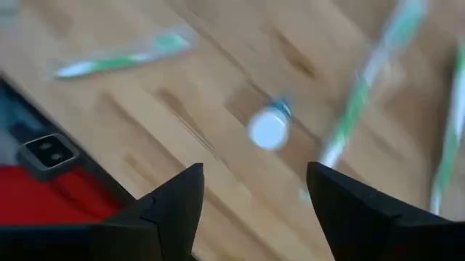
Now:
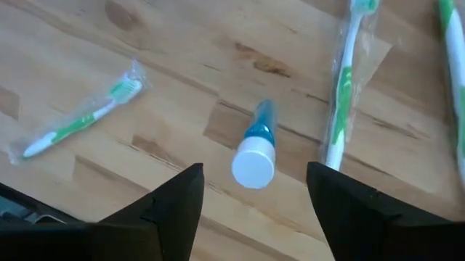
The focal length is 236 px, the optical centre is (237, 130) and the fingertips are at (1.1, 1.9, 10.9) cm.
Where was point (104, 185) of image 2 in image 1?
[121, 125]
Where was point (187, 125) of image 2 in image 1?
[211, 93]
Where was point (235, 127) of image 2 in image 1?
[252, 106]
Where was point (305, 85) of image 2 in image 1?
[324, 86]
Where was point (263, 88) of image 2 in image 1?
[287, 78]
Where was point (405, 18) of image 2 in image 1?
[427, 56]
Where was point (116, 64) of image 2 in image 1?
[170, 19]
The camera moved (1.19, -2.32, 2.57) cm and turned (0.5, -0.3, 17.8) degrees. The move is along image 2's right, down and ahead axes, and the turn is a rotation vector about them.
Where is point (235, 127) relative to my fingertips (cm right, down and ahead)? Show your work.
In image 1: (252, 106)
Lens distortion: small
With the camera's turn undone = (252, 106) rotated by (-0.5, 0.3, -17.8) degrees = (245, 104)
Disparity in y = 104 − 127 = -23 px
Pixels from centre = 104 − 130 = -26 px
Depth = (focal length × move down − pixels from centre × move ahead) ÷ disparity = (236 × (-2.32) − (-26) × 2.57) ÷ (-23) = (-547.52 − (-66.82)) ÷ (-23) = -480.7 ÷ (-23) = 20.9 cm
Right of the camera = (x − centre x) × depth ÷ focal length = (235 − 237) × 20.9 ÷ 236 = -0.2 cm
Down from the camera = (y − centre y) × depth ÷ focal length = (127 − 130) × 20.9 ÷ 236 = -0.3 cm
From the fingertips = (right, down, depth) − fingertips = (-0.2, -0.3, 20.9) − (1.1, 1.9, 10.9) = (-1.3, -2.2, 10.0) cm
If I closed now, would that point be between the fingertips? no
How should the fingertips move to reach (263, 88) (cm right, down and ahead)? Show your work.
In image 1: (287, 78)
Lens distortion: small
With the camera's turn undone = (287, 78) rotated by (-0.5, 0.3, -17.8) degrees = (270, 67)
Disparity in y = 67 − 88 = -21 px
Pixels from centre = 67 − 130 = -63 px
Depth = (focal length × move down − pixels from centre × move ahead) ÷ disparity = (236 × (-2.32) − (-63) × 2.57) ÷ (-21) = (-547.52 − (-161.91)) ÷ (-21) = -385.61 ÷ (-21) = 18.4 cm
Right of the camera = (x − centre x) × depth ÷ focal length = (263 − 237) × 18.4 ÷ 236 = 2.0 cm
Down from the camera = (y − centre y) × depth ÷ focal length = (88 − 130) × 18.4 ÷ 236 = -3.3 cm
From the fingertips = (right, down, depth) − fingertips = (2.0, -3.3, 18.4) − (1.1, 1.9, 10.9) = (0.9, -5.2, 7.5) cm
If I closed now, would that point be between the fingertips? no
